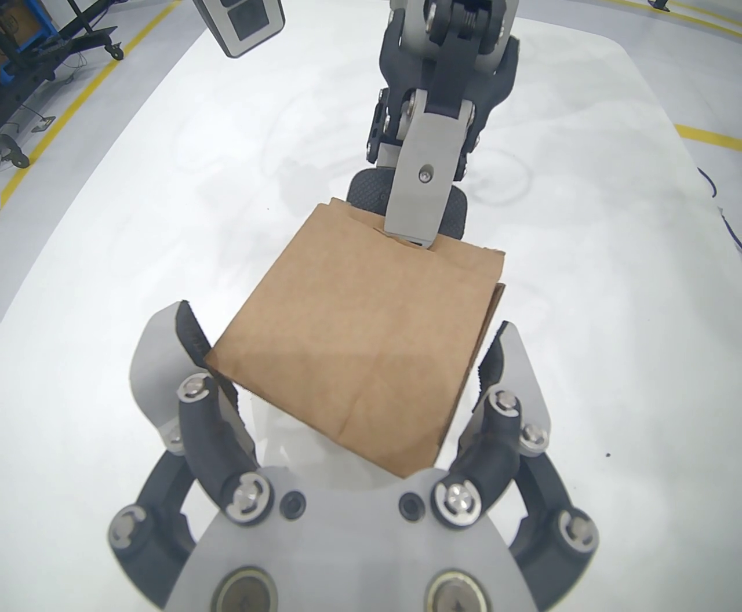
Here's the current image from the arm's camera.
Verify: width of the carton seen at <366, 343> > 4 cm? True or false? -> True.
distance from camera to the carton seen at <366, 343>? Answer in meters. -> 0.095
